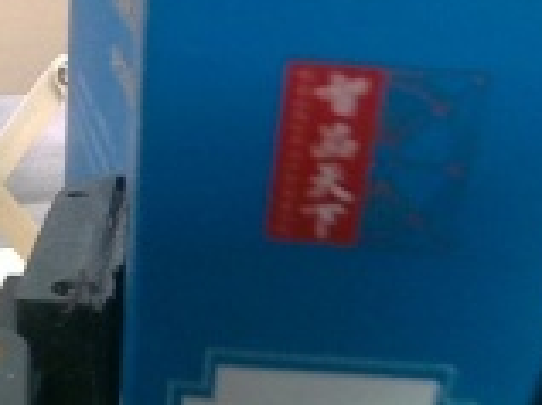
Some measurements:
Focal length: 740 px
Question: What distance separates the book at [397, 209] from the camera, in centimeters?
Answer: About 6.1 centimeters

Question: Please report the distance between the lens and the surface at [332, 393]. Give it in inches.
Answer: About 2.7 inches

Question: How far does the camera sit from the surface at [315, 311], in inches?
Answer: About 2.5 inches

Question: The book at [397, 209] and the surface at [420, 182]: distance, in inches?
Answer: About 0.1 inches

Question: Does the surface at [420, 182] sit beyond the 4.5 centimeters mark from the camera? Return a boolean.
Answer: True

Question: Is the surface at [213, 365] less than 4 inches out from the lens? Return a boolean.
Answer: True

